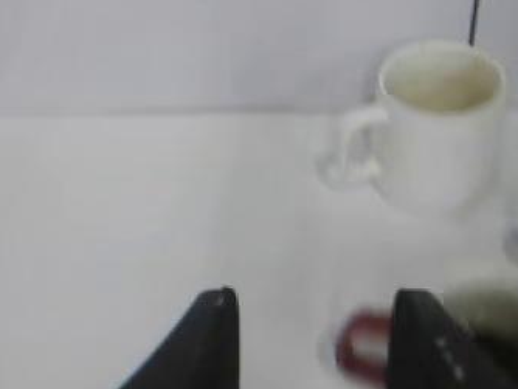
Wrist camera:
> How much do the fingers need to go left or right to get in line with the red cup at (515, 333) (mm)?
The lateral shift required before the jaws line up with the red cup at (515, 333) is 108 mm right.
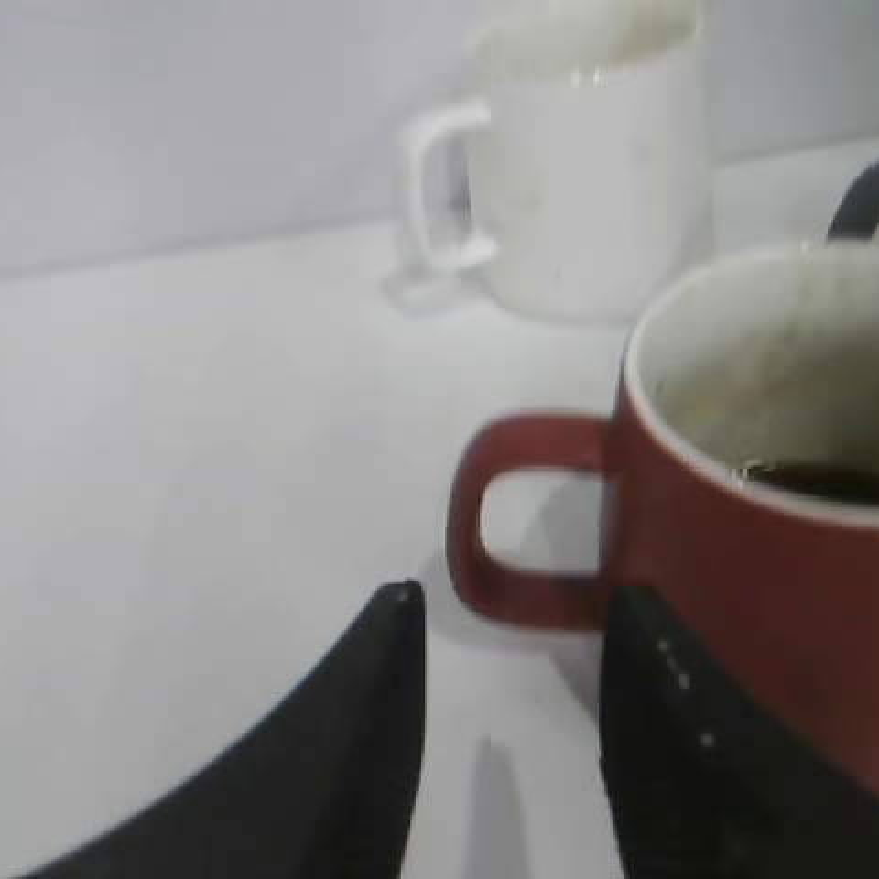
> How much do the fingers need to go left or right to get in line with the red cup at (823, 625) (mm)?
The lateral shift required before the jaws line up with the red cup at (823, 625) is 47 mm right.
